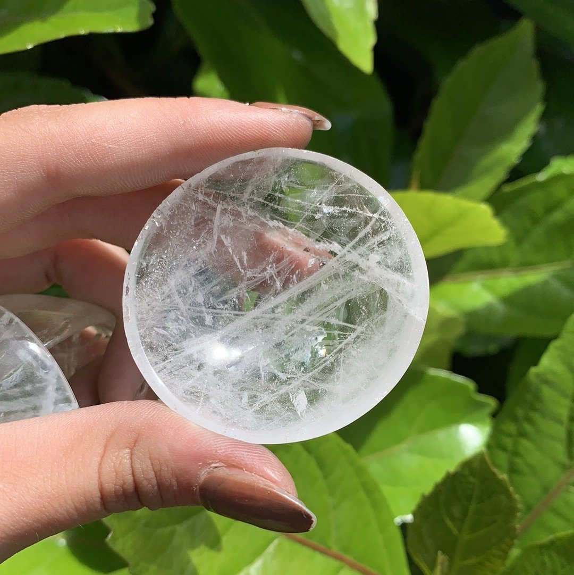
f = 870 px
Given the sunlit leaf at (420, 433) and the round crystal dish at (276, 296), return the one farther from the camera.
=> the sunlit leaf
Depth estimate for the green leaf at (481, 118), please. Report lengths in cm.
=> 24.0 centimetres
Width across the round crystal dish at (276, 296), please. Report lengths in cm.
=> 5.7 centimetres
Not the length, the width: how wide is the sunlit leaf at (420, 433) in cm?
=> 3.6 centimetres
